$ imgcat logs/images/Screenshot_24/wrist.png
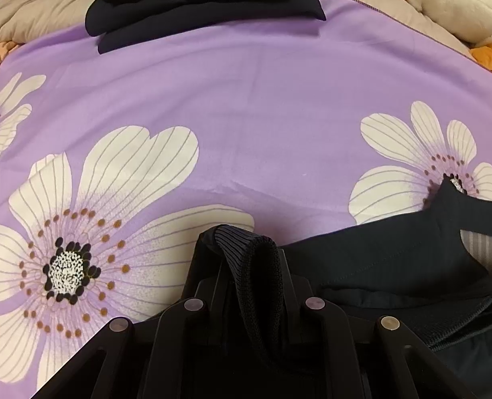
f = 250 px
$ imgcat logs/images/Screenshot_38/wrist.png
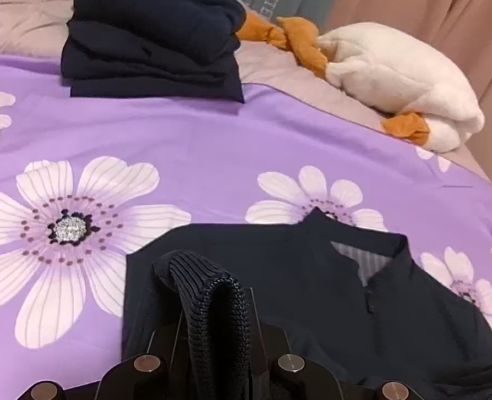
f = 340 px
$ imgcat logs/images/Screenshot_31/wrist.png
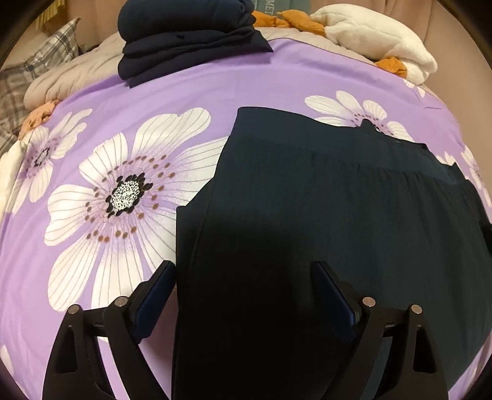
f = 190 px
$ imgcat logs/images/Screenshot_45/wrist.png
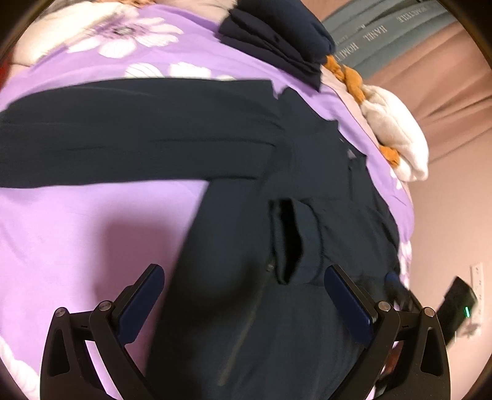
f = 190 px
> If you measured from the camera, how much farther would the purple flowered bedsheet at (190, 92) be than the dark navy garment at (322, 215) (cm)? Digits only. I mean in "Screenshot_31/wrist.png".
9.8
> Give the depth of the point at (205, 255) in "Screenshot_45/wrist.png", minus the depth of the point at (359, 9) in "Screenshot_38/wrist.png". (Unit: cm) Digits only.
-94.4
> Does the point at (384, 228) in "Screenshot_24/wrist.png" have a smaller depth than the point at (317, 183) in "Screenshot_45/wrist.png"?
yes
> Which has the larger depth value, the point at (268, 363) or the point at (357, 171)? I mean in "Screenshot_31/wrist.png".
point at (357, 171)
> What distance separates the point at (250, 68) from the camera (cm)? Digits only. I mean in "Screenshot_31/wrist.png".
28.8
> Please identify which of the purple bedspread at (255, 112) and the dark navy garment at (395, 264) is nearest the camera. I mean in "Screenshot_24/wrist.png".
dark navy garment
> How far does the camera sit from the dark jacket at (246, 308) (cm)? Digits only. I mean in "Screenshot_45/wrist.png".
17.0
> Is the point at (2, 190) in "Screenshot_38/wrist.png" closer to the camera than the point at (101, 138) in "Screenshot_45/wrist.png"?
no
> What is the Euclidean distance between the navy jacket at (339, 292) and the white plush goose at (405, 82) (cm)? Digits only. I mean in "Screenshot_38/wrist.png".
55.3
